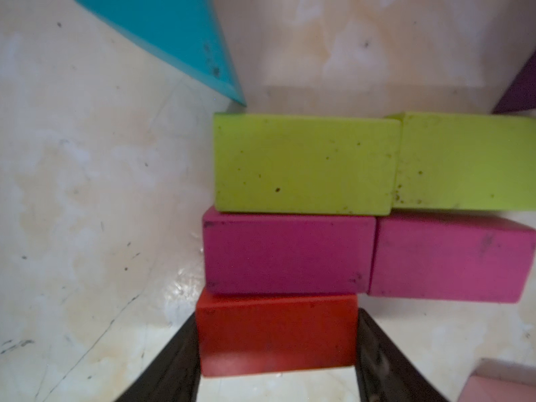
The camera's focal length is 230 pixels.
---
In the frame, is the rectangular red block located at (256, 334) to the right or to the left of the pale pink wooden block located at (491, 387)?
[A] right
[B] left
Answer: [B] left
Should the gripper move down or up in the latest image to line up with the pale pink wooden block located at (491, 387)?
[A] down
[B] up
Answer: [A] down
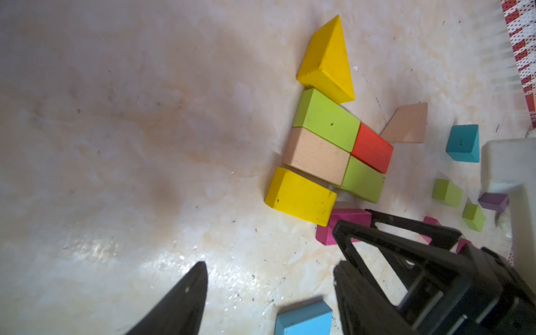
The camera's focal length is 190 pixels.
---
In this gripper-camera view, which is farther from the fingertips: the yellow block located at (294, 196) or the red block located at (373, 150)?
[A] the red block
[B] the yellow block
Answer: [A] the red block
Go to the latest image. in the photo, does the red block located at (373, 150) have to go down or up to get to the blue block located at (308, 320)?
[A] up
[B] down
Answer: [B] down
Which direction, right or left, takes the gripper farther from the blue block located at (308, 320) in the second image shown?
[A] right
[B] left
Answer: [B] left
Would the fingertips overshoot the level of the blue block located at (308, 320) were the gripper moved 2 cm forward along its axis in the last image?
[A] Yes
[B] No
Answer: [B] No
